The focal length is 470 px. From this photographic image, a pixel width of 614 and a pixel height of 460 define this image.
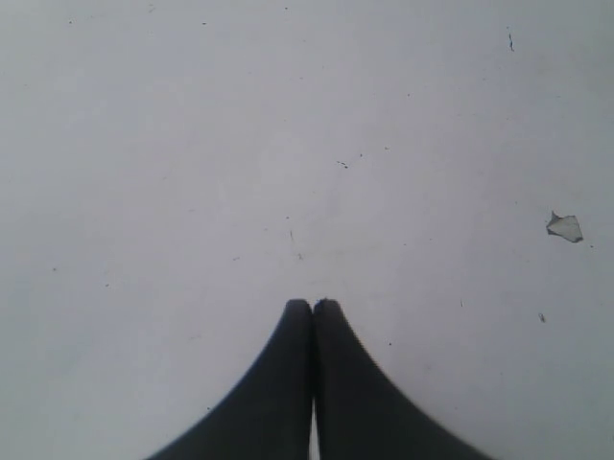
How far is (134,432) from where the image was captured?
19.5 centimetres

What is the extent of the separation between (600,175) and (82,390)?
1.049 ft

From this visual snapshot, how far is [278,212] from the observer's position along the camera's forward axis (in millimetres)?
271

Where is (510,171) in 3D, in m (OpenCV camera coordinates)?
(0.132, -0.024, 0.306)

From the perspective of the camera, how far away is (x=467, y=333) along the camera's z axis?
0.231m

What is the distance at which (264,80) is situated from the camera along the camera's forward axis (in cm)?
35.1

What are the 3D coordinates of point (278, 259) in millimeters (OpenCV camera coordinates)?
(-14, 27, 251)

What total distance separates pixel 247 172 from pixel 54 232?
0.362 feet

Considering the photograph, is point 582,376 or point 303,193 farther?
point 303,193

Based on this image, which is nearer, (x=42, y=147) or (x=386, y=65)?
(x=42, y=147)

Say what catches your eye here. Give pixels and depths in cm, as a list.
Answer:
- pale flake (565, 227): 27.8 cm

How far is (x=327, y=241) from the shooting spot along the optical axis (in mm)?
260

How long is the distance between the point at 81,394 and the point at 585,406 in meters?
0.220

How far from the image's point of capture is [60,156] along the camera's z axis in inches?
11.36

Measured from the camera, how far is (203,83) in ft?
1.128

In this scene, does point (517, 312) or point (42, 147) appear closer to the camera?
point (517, 312)

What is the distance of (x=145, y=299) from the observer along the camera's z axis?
0.759ft

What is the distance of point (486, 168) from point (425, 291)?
0.108 metres
